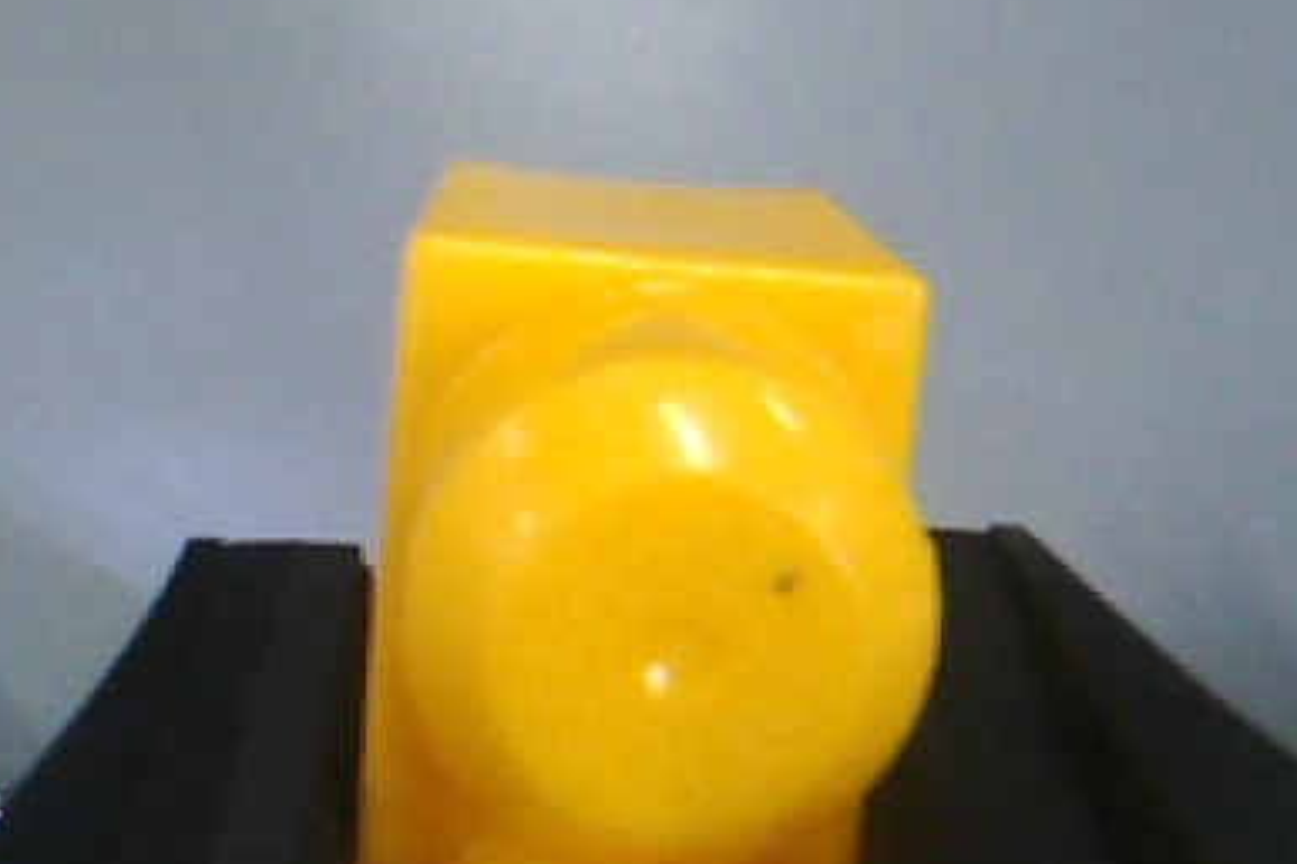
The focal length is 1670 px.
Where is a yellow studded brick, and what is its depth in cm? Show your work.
Pixel: (656, 438)
Opposite edges: (375, 616), (939, 651)
Size in pixels = sqrt((939 - 375)^2 + (651 - 616)^2) = 565 px
Physical size ≈ 3.3 cm
Distance = focal length * physical size / size in pixels = 1670 * 3.3 / 565 = 9.8 cm
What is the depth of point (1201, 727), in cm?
9.4
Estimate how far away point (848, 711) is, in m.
0.089
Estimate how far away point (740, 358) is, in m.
0.101
